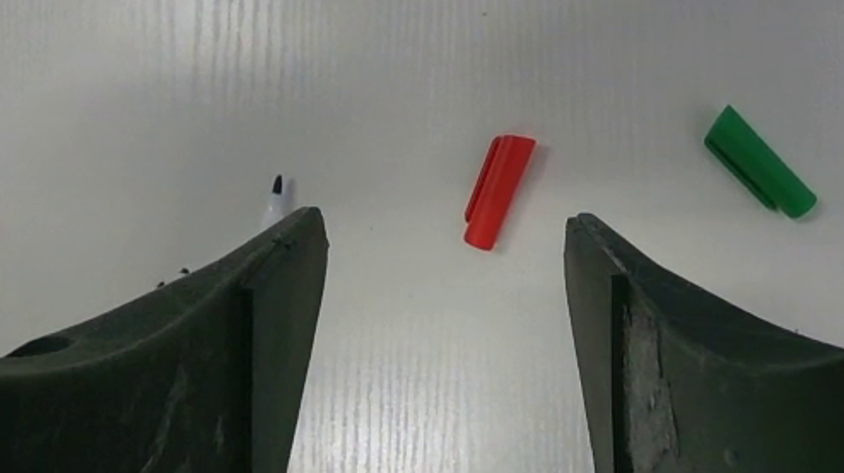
In which direction, leftward or rightward from the camera, would a sideways sweep of the green cap at (761, 161) bring it into contact with the red cap at (501, 190)?
Leftward.
If the arm swaps the places of the green cap at (761, 161) and the red cap at (501, 190), which way does the red cap at (501, 190) travel in the image, left or right?
Right.
